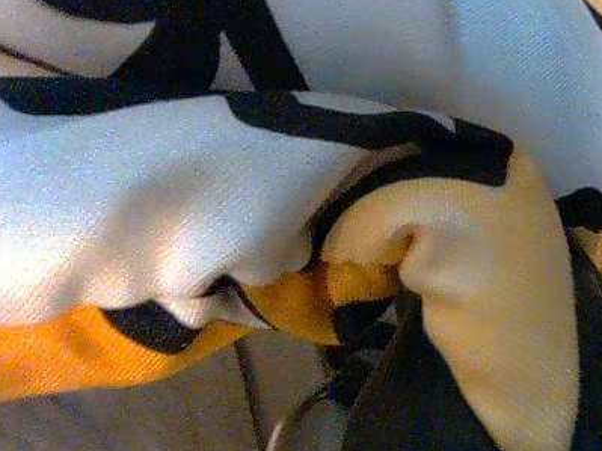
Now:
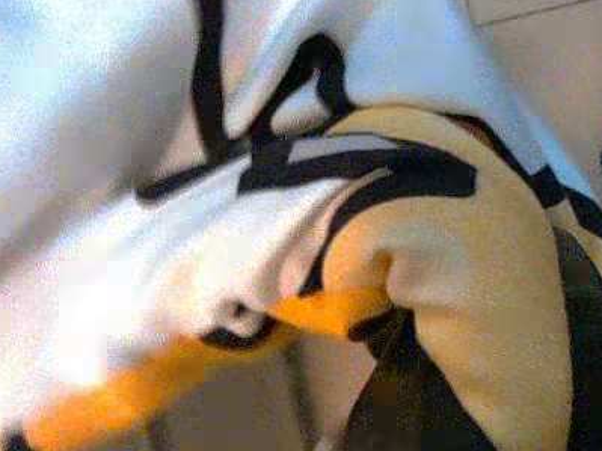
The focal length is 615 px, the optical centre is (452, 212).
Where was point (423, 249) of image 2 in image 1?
moved
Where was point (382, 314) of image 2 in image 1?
on the gripper
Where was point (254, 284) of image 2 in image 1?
moved
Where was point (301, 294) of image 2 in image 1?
on the gripper
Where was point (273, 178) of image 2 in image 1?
on the gripper
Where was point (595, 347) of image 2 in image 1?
on the gripper
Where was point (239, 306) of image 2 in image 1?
on the gripper
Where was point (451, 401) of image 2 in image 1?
on the gripper
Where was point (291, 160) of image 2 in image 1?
on the gripper
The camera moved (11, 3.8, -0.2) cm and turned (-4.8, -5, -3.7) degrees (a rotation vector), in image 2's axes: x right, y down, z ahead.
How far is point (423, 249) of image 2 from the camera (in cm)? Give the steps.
In image 1: it moved, so can't triangulate
Depth ≈ 6.1 cm
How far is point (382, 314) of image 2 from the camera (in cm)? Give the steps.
In image 1: it moves with the camera, so can't triangulate
Depth ≈ 7.1 cm
